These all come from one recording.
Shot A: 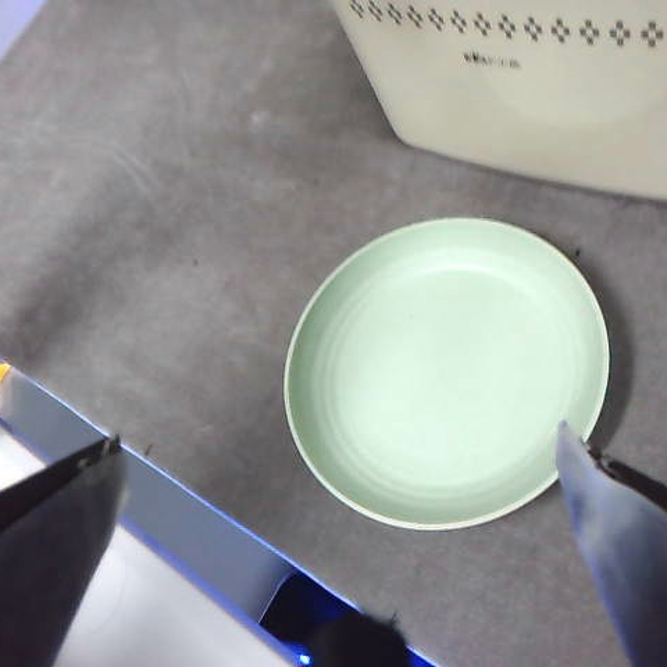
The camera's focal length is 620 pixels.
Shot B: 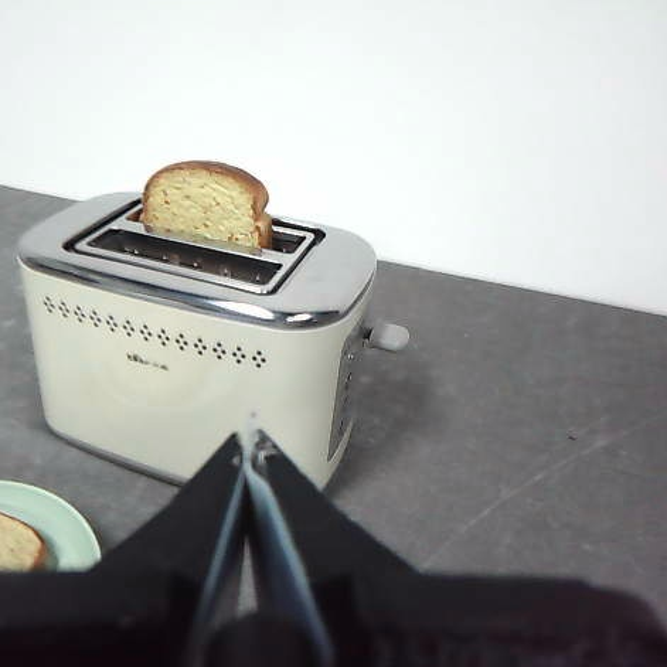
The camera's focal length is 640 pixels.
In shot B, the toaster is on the left.
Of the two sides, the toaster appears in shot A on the right.
